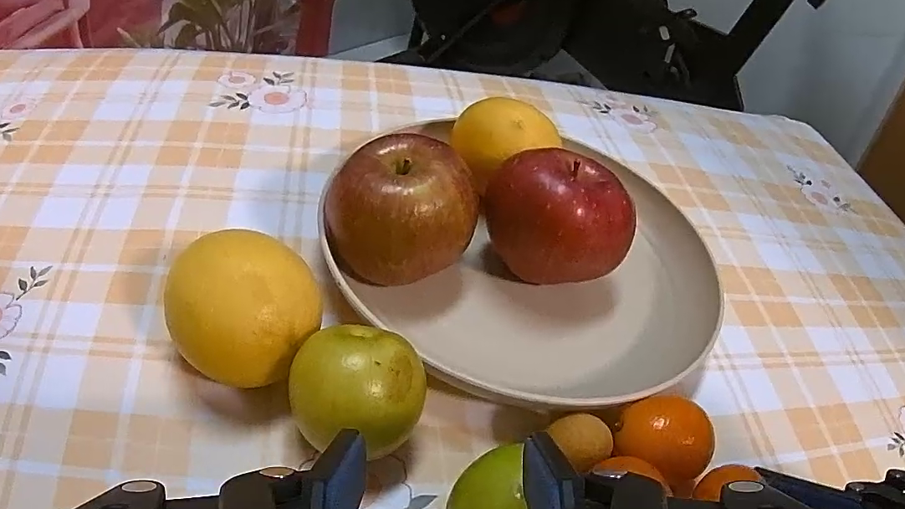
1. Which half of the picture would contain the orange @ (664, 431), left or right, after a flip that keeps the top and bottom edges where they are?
left
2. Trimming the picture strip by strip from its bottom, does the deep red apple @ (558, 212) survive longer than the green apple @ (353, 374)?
yes
